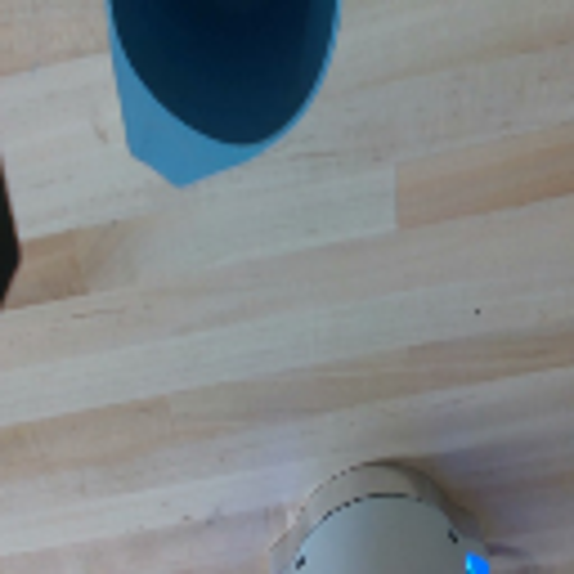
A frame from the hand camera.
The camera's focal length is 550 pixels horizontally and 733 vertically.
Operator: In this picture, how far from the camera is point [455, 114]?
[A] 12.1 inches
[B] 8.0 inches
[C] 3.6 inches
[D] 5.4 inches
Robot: [A] 12.1 inches
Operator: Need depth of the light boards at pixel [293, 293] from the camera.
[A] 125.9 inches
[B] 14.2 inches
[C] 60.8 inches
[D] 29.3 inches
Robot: [B] 14.2 inches
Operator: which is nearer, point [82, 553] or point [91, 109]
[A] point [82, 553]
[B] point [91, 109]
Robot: [B] point [91, 109]
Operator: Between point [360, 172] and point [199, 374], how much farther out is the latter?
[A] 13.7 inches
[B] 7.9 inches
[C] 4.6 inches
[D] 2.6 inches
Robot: [D] 2.6 inches
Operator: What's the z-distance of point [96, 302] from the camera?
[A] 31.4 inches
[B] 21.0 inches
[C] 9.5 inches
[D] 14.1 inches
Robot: [D] 14.1 inches
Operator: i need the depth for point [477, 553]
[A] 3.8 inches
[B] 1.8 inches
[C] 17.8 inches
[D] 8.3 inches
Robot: [C] 17.8 inches
